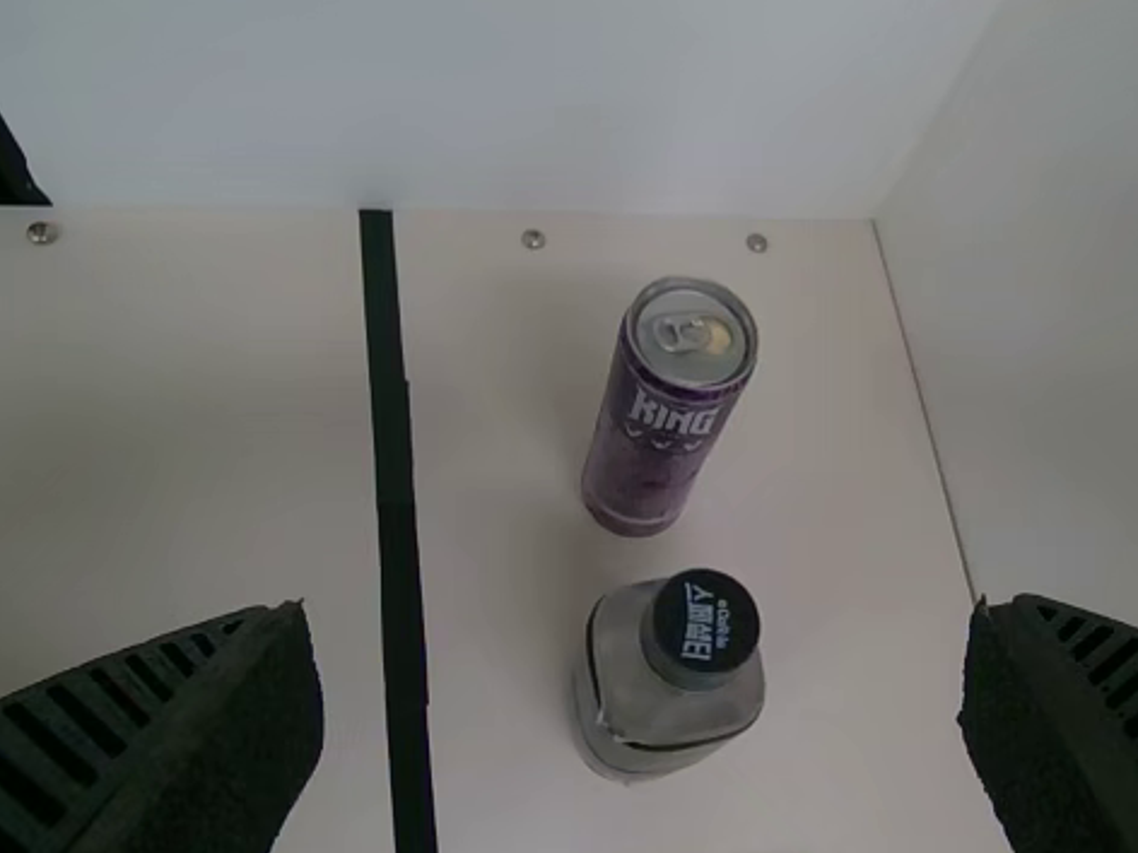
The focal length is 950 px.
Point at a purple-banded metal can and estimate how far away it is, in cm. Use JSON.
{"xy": [685, 360], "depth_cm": 37.8}
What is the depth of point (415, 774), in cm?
44.1
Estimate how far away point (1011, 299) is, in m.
0.497
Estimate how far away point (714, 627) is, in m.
0.325
